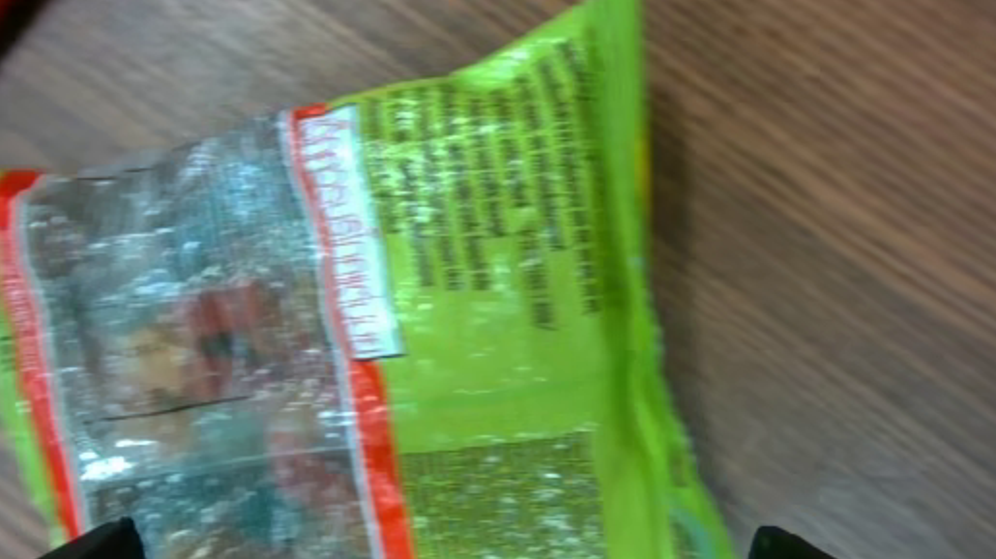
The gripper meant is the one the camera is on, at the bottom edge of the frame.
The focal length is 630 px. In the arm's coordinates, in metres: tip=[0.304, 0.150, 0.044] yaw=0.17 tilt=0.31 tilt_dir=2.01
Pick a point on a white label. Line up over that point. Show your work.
White label: pixel (347, 231)
Going straight down, the gripper lands at: (457, 474)
Gap right in the image ≈ -0.022 m
Gap up in the image ≈ 0.048 m
Image right, in the arm's axes = (cos(yaw), sin(yaw)) = (cos(0.17), sin(0.17)) = (0.986, 0.169)
Image up, in the arm's axes = (-sin(yaw), cos(yaw)) = (-0.169, 0.986)
Move = gap right × image right + gap up × image up = -0.022 × (0.986, 0.169) + 0.048 × (-0.169, 0.986) = (-0.030, 0.044) m
Goal = tip + move = (0.304, 0.150) + (-0.030, 0.044) = (0.274, 0.194) m
Length of the move = √((-0.030)² + 0.044²) = 0.053 m
Lined up before moving (within 0.02 m)? 0.053 ≥ 0.02, so no
